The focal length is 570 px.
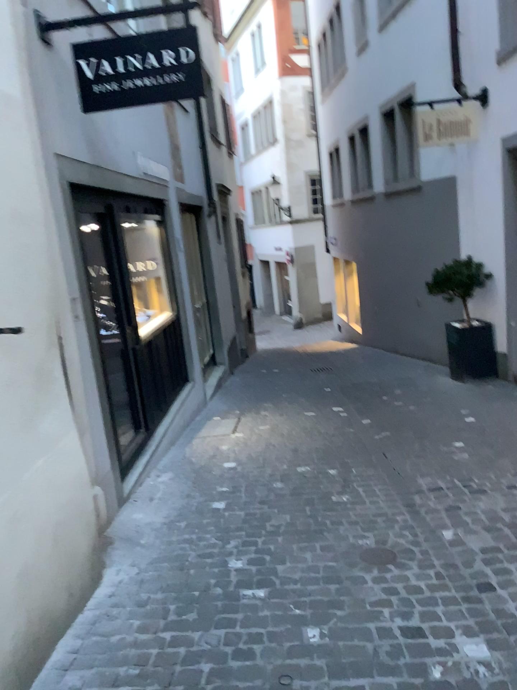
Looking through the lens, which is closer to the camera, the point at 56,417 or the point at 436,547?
the point at 56,417

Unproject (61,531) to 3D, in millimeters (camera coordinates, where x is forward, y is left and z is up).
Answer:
(2342, 797, -789)

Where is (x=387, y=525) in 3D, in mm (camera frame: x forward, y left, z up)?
(3156, -717, -1034)

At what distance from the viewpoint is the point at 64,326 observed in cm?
300

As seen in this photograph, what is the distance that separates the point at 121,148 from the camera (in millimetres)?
4723

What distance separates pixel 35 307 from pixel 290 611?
1.61 meters

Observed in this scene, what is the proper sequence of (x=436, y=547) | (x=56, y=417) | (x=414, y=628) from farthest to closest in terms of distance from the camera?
(x=436, y=547) > (x=56, y=417) > (x=414, y=628)

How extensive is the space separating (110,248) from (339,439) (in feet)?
8.12

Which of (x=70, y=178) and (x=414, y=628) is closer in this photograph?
(x=414, y=628)

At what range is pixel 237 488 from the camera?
3.96 meters

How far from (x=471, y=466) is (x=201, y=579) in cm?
219

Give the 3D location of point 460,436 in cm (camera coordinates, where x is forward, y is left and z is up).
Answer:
(469, -166, -81)

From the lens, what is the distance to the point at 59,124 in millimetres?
3418

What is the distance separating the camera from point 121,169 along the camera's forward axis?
463 cm

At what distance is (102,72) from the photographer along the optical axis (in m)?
3.34

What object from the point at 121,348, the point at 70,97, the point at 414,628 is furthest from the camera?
the point at 121,348

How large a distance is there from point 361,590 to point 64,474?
1.37 m

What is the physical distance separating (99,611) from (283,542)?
3.27 feet

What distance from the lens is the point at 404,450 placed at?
450 cm

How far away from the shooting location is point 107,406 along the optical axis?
3.85m

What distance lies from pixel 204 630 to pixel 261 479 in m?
1.84

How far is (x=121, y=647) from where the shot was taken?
221 centimetres

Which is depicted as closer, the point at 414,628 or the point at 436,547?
the point at 414,628
